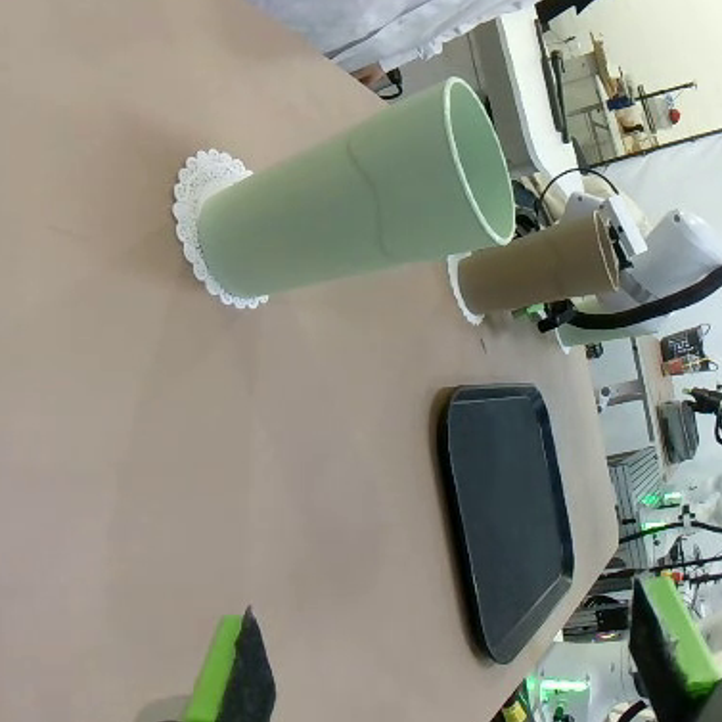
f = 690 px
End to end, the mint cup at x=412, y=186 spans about 0.170 m.
